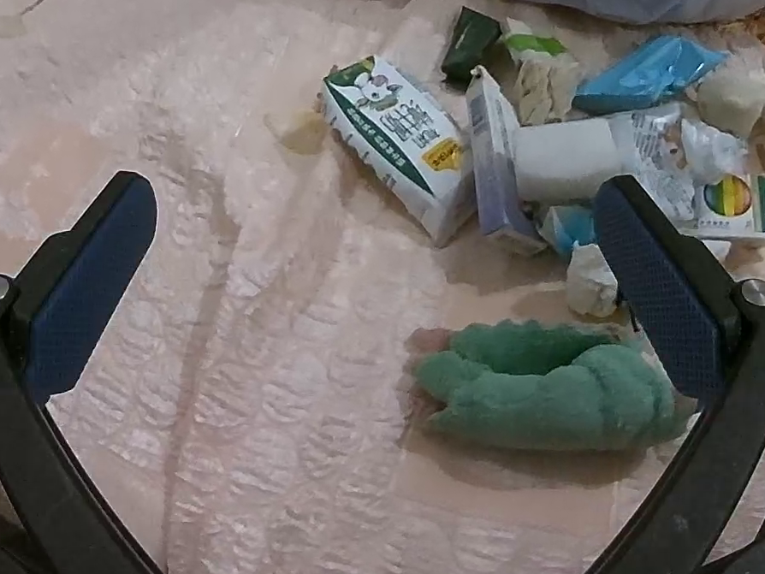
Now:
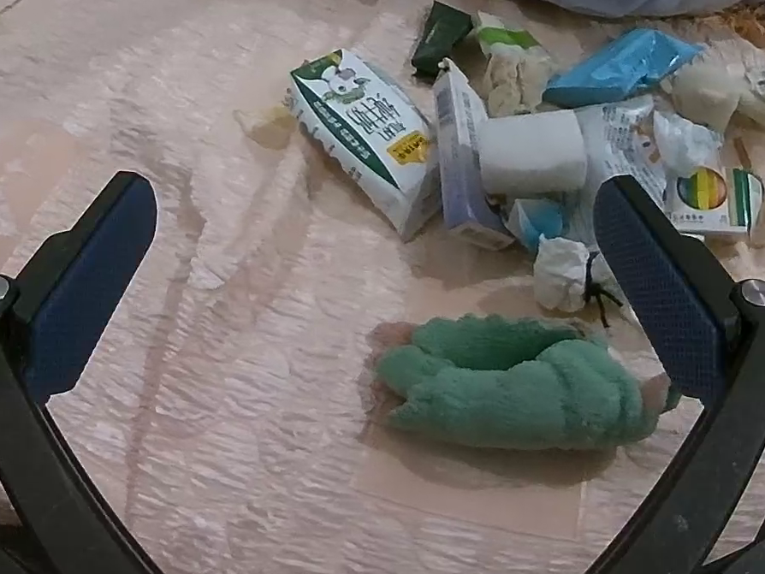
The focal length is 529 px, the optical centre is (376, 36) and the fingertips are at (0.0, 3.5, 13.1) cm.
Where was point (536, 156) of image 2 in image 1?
[568, 164]
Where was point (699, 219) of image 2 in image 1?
[725, 225]
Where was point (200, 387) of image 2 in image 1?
[238, 394]
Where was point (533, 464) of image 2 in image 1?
[568, 464]
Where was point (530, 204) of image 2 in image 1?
[563, 211]
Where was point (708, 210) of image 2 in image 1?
[734, 216]
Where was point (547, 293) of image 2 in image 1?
[579, 298]
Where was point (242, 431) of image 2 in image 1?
[280, 437]
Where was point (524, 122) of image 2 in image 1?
[556, 130]
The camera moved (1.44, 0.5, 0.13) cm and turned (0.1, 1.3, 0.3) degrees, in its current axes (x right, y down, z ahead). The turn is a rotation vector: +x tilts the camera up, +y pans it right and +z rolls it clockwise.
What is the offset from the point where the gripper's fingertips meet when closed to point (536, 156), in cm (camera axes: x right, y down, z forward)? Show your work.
Same point in image 1: (568, 164)
Lens distortion: too large to triangulate
Depth by eye ≈ 26.8 cm
Right of the camera ≈ 8.6 cm
Down from the camera ≈ 6.4 cm
From the fingertips = (right, down, depth) - fingertips = (8.6, 6.4, 26.8) - (0.0, 3.5, 13.1) = (8.6, 2.9, 13.7) cm
Between the fingers? no
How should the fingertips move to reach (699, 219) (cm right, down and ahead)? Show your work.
Same point in image 1: (725, 225)
Lens distortion: too large to triangulate
Depth by eye ≈ 25.0 cm
Right of the camera ≈ 18.7 cm
Down from the camera ≈ 10.5 cm
From the fingertips = (right, down, depth) - fingertips = (18.7, 10.5, 25.0) - (0.0, 3.5, 13.1) = (18.7, 7.0, 11.9) cm
Between the fingers? no
